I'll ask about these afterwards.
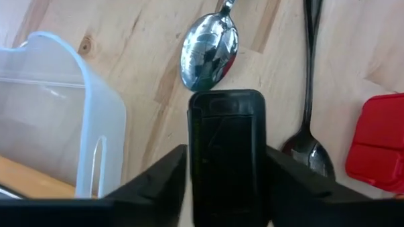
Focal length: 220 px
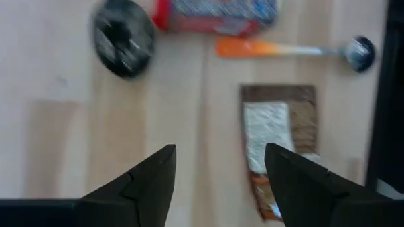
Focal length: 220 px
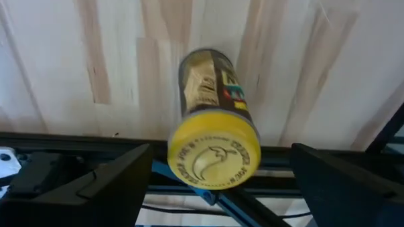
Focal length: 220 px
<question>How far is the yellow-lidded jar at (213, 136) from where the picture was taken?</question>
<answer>10 cm.</answer>
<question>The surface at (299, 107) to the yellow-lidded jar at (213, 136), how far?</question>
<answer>16 cm.</answer>
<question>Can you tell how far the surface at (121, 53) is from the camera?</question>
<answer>18 cm.</answer>
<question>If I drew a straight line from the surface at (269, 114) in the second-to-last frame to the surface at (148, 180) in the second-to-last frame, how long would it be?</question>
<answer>15 cm.</answer>
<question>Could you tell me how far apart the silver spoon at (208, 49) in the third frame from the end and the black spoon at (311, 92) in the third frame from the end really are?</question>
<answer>9 cm.</answer>
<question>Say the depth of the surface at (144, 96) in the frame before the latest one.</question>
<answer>18 cm.</answer>
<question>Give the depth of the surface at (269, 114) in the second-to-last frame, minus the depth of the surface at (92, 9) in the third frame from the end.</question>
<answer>3 cm.</answer>
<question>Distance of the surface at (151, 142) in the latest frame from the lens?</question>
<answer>24 cm.</answer>
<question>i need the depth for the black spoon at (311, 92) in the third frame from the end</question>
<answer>17 cm.</answer>
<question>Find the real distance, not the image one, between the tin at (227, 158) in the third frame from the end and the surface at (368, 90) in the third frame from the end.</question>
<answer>16 cm.</answer>
